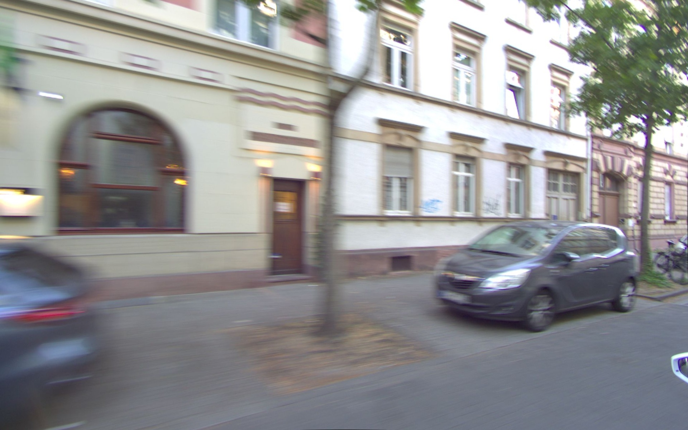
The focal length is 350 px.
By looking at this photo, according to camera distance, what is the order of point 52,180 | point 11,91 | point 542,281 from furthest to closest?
point 52,180, point 11,91, point 542,281

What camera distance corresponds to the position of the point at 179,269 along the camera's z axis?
22.6 ft

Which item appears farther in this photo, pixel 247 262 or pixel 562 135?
pixel 562 135

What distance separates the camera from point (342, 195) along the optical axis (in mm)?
8851

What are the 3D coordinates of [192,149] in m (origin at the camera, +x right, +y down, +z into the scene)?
(-3.08, -1.32, 7.07)

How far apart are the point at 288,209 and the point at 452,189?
575 cm

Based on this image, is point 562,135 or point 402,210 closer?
point 402,210

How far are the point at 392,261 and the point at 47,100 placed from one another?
792cm

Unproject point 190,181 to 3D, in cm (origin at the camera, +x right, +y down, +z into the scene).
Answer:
(-312, -69, 704)

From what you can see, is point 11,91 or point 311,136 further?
point 311,136

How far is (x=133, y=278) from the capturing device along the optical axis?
649 cm

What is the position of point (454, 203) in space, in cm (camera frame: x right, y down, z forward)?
(364, -45, 1189)

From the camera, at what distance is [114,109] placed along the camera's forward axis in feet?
21.7

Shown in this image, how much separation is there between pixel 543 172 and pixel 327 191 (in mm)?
15092

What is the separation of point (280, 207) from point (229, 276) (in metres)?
1.99

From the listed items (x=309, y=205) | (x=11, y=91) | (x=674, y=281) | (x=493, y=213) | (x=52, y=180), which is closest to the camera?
(x=11, y=91)

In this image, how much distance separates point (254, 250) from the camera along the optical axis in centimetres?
769

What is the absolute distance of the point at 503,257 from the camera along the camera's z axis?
5.38 m

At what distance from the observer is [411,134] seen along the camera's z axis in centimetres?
1006

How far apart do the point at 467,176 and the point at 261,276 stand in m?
7.46

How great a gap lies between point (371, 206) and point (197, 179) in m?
4.29

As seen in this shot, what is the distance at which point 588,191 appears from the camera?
15078mm

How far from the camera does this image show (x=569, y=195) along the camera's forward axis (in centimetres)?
1496
